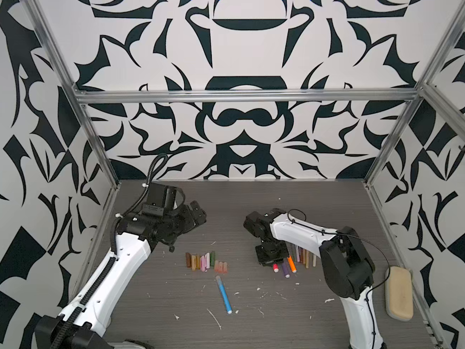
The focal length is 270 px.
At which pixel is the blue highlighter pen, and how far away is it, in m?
(220, 283), 0.906 m
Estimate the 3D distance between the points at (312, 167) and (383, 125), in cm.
31.5
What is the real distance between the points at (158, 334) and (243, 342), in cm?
26.1
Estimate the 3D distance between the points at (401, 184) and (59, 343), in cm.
116.5
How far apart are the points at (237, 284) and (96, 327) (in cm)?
54.9
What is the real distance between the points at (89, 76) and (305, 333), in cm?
109.2
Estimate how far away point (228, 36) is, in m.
0.82
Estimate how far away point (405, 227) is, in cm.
103.9
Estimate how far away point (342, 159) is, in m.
1.19
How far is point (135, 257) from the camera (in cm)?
50.4
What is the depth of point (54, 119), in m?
0.89
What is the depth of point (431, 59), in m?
0.87
